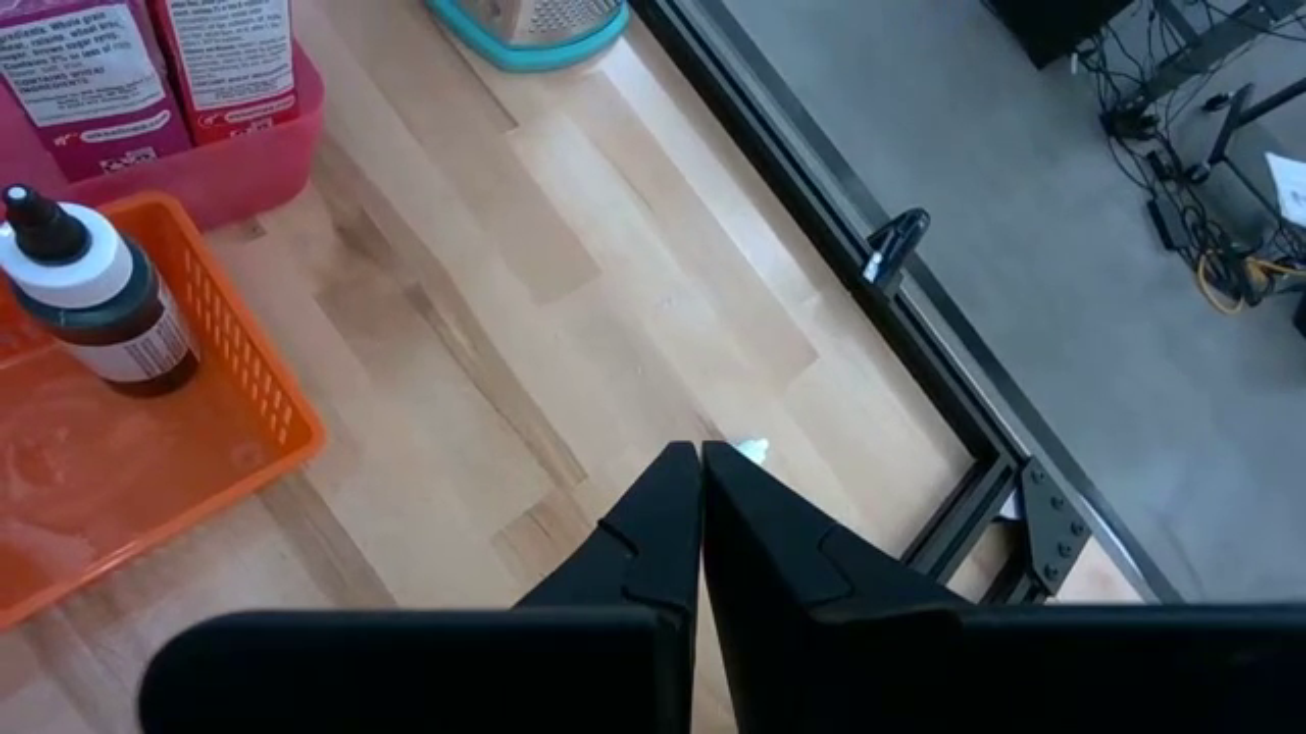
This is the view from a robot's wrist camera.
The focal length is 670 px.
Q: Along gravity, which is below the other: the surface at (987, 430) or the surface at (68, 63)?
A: It's the surface at (987, 430).
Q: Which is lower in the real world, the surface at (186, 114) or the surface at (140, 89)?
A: It's the surface at (186, 114).
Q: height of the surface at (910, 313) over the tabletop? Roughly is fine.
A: Its height is 2 cm.
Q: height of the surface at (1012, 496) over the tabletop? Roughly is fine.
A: Its height is 2 cm.
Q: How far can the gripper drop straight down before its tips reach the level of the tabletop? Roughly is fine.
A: I'd estimate 21 cm.
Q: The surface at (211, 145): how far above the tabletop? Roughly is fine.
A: Its height is 6 cm.
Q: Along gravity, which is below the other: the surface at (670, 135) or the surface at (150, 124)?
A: It's the surface at (670, 135).
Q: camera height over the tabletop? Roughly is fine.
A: It's 31 cm up.
